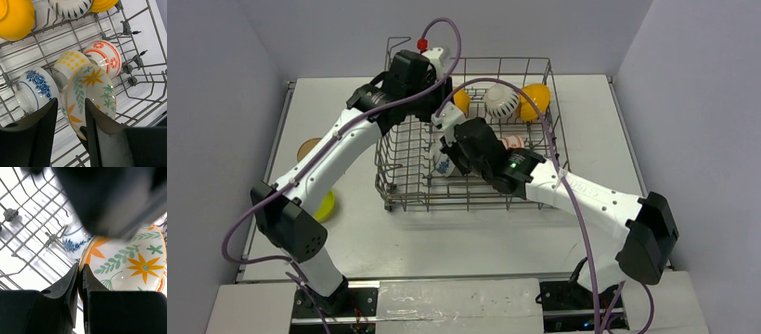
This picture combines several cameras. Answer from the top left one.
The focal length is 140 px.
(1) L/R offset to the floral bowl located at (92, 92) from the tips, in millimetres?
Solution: Estimate: 36 mm to the right.
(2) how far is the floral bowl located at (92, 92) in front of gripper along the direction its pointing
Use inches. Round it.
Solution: Roughly 3 in ahead of the tips.
